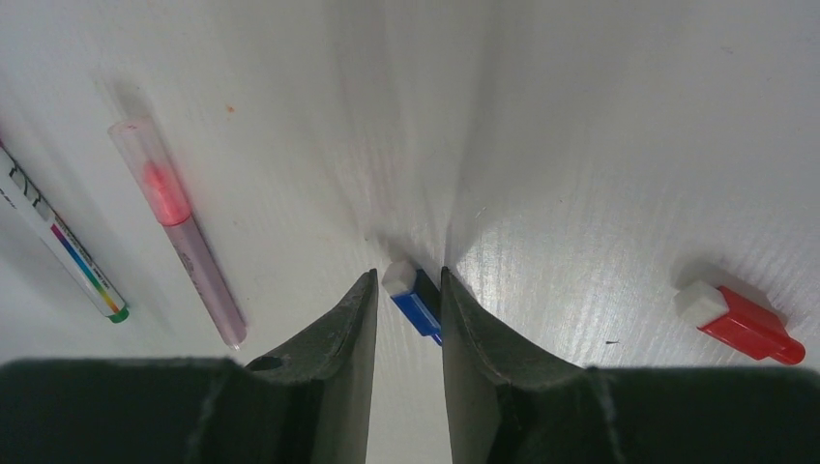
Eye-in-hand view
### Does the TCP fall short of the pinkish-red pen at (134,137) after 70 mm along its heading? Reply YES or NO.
NO.

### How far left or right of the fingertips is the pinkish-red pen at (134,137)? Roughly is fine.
0.09 m to the left.

